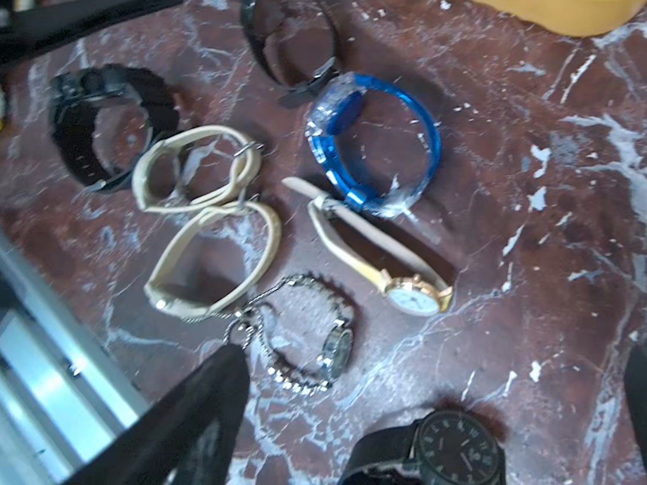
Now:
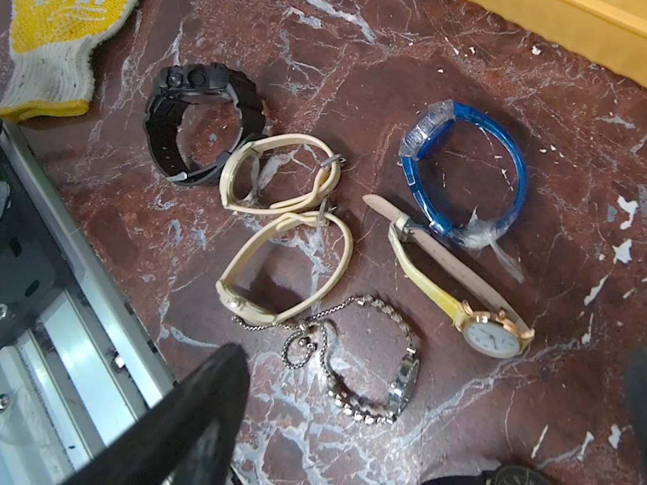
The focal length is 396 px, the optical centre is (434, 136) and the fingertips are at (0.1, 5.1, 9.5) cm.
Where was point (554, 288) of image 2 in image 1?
[475, 244]
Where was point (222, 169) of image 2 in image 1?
[134, 172]
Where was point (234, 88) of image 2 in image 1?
[136, 87]
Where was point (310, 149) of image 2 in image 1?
[228, 138]
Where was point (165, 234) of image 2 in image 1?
[98, 242]
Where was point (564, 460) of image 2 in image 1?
[491, 398]
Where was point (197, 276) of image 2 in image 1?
[136, 278]
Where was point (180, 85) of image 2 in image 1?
[75, 92]
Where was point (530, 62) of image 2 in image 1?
[440, 18]
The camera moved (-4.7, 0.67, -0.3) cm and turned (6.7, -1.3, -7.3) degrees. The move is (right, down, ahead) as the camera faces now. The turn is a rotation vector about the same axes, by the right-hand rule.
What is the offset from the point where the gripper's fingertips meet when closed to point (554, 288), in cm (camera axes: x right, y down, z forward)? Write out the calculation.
Same point in image 1: (475, 244)
Lens distortion: small
With the camera's turn undone = (475, 244) rotated by (-6.7, 1.3, 7.3) degrees = (468, 301)
Shift in x = 468 - 554 = -86 px
Pixels from centre = 468 - 434 = 34 px
Depth = (focal length * move right - pixels from centre * move ahead) / shift = (396 * (-4.7) - 34 * (-0.3)) / (-86) = (-1861.2 - (-10.2)) / (-86) = -1851 / (-86) = 21.5 cm
Right of the camera ≈ 6.6 cm
Down from the camera ≈ 7.7 cm
From the fingertips = (right, down, depth) - fingertips = (6.6, 7.7, 21.5) - (0.1, 5.1, 9.5) = (6.5, 2.6, 12.0) cm
Between the fingers? no
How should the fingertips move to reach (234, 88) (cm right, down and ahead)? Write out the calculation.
Same point in image 1: (136, 87)
Lens distortion: small
With the camera's turn undone = (136, 87) rotated by (-6.7, 1.3, 7.3) degrees = (159, 98)
Shift in x = 159 - 234 = -75 px
Pixels from centre = 159 - 434 = -275 px
Depth = (focal length * move right - pixels from centre * move ahead) / shift = (396 * (-4.7) - (-275) * (-0.3)) / (-75) = (-1861.2 - 82.5) / (-75) = -1943.7 / (-75) = 25.9 cm
Right of the camera ≈ -13.0 cm
Down from the camera ≈ -3.0 cm
From the fingertips = (right, down, depth) - fingertips = (-13.0, -3.0, 25.9) - (0.1, 5.1, 9.5) = (-13.1, -8.1, 16.4) cm
Between the fingers? no
